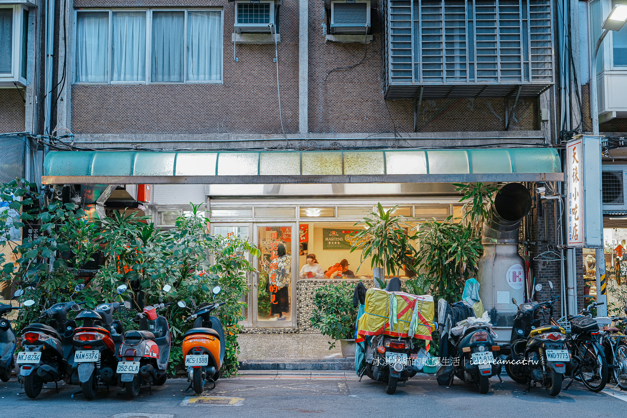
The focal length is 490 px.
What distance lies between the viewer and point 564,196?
10078mm

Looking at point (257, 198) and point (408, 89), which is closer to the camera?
point (408, 89)

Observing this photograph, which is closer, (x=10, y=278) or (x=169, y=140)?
(x=10, y=278)

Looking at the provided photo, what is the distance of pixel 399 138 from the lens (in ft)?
36.4

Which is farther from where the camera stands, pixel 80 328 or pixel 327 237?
pixel 327 237

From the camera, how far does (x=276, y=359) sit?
932 centimetres

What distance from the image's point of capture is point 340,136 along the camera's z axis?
36.7 ft

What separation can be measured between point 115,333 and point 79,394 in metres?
1.12

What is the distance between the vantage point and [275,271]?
12438 mm

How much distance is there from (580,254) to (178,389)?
871 centimetres

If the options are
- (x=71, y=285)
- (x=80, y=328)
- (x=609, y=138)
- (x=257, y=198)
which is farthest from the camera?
(x=257, y=198)

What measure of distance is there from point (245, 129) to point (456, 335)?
253 inches

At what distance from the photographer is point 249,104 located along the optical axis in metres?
11.3

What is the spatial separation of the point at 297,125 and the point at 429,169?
313cm

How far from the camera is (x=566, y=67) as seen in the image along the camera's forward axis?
11.0 meters

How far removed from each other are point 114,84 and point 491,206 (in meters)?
8.77

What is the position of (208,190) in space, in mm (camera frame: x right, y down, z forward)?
(-2629, -450, 12344)

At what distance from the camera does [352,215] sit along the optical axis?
12.5 meters

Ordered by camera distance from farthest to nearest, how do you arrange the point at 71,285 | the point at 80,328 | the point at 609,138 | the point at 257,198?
the point at 257,198 > the point at 609,138 > the point at 71,285 > the point at 80,328

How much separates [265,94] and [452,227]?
5.13 meters

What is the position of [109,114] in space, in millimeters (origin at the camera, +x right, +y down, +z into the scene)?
(-4668, -2152, 11305)

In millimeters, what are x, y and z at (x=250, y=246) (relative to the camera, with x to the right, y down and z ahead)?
(-1208, 720, 9547)

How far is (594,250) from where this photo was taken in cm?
1122
